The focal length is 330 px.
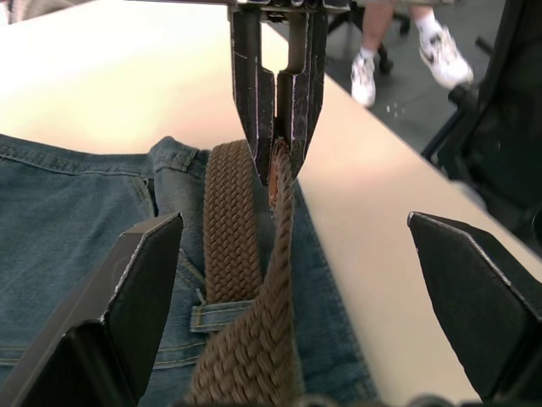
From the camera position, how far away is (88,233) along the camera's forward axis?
0.23m

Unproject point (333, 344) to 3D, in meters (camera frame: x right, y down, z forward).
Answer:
(0.033, 0.075, 0.176)

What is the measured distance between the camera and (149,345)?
0.236ft

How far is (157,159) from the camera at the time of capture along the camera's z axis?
0.24 meters

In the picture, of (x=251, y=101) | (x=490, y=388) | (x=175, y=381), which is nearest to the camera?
(x=490, y=388)

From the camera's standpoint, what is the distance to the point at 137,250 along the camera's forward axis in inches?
2.77

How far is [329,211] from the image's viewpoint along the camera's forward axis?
22.9 cm

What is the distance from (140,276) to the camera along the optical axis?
0.222ft

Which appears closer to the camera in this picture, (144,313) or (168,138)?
(144,313)

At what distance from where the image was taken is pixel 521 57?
0.48 m

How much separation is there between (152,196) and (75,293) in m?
0.20

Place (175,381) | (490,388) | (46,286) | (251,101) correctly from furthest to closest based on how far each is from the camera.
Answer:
(46,286), (175,381), (251,101), (490,388)

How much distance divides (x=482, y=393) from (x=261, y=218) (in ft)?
0.50

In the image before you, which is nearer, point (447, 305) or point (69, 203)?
point (447, 305)

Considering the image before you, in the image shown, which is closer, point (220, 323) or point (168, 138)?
point (220, 323)

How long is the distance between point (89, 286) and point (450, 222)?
0.274 ft

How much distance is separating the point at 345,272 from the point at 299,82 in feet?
0.39

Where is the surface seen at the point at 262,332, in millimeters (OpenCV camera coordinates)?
(-2, 34, 86)

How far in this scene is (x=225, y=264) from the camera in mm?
188

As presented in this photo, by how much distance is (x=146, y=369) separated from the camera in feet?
0.23

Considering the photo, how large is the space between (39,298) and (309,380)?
174 millimetres

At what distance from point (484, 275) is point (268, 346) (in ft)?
0.17

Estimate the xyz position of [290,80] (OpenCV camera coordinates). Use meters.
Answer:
(0.008, -0.047, 0.129)
